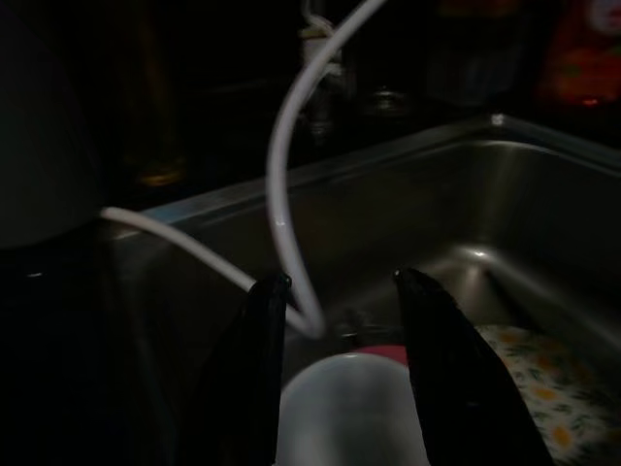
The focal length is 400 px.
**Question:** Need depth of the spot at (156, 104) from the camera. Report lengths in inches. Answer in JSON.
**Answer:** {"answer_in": 14}

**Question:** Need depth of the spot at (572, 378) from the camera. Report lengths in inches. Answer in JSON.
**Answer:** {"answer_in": 16}

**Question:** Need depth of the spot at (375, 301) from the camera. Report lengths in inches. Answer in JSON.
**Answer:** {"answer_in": 21}

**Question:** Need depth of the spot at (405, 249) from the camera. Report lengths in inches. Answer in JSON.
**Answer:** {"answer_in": 21}

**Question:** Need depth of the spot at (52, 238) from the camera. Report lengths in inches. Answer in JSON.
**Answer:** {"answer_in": 12}

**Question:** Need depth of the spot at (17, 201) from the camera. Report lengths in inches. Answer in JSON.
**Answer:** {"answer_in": 11}

